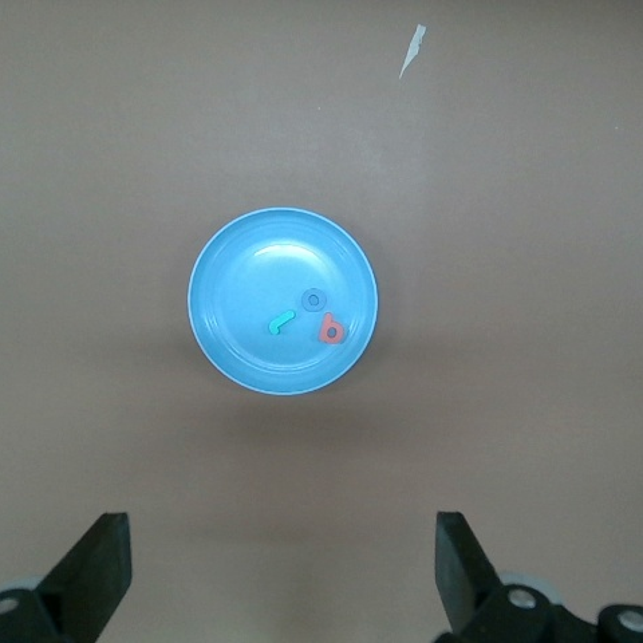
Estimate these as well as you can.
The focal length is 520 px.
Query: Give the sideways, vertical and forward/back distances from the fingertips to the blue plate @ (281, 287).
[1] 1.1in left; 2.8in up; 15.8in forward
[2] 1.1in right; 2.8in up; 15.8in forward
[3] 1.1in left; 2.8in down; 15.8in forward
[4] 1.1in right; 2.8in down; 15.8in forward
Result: 1
